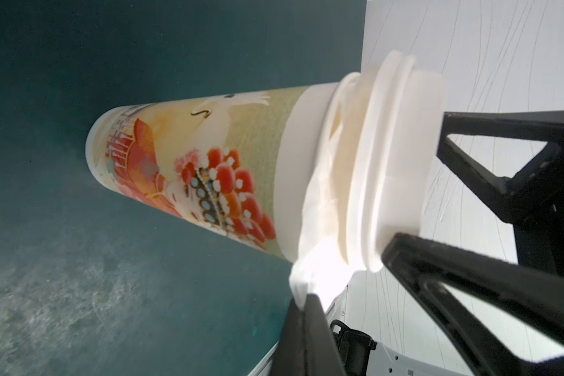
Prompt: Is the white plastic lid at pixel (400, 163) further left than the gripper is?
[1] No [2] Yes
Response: [1]

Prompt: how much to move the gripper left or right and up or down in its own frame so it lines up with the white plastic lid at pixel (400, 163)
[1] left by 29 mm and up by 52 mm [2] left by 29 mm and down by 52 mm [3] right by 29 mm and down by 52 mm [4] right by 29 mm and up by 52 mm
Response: [4]

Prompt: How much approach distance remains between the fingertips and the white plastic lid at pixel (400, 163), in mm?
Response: 10 mm

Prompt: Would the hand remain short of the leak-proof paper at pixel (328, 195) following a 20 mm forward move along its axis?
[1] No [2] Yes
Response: [1]

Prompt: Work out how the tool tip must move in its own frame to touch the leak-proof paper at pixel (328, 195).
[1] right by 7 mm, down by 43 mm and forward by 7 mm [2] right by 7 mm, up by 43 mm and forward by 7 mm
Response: [2]

